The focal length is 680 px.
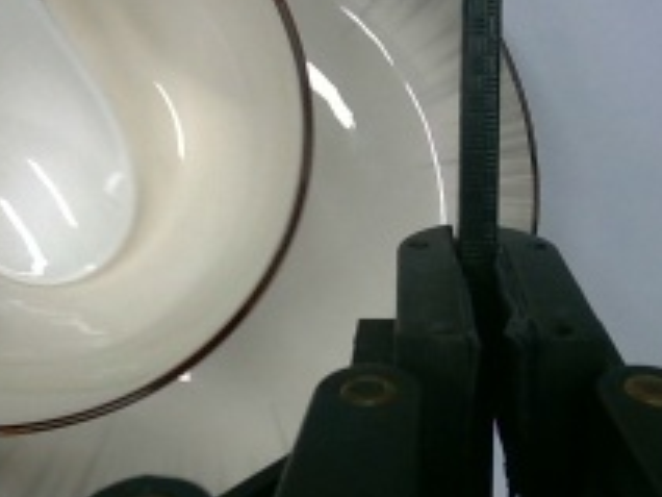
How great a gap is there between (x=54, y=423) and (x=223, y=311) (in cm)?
3.6

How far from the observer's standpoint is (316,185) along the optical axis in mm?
202

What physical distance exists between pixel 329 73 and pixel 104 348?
9.7 centimetres

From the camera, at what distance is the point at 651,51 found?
0.718 feet

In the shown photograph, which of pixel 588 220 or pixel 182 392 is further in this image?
pixel 588 220

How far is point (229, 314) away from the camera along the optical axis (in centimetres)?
13.4

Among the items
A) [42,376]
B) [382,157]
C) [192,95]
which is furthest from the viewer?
[382,157]

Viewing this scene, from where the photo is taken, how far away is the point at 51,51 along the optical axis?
15.4 cm

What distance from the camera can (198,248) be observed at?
0.18 meters

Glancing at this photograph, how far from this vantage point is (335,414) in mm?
66

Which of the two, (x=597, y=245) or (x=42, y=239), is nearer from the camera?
(x=42, y=239)

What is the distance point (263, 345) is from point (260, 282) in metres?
0.07

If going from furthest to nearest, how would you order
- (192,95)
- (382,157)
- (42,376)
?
(382,157) > (192,95) > (42,376)

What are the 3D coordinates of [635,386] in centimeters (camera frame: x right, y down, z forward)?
(3.2, 1.5, 6.8)

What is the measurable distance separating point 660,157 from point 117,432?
0.627 ft

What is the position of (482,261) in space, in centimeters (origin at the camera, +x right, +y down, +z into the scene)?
(2.0, 0.2, 8.9)

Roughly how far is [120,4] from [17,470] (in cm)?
11.7

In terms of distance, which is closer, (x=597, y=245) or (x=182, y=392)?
(x=182, y=392)

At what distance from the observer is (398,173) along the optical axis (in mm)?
203

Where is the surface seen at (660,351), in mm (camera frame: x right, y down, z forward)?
(115, 36, 226)

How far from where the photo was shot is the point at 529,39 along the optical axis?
21.4 cm

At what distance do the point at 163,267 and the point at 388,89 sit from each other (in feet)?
0.27

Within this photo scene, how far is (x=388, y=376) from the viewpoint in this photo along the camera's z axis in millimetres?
71
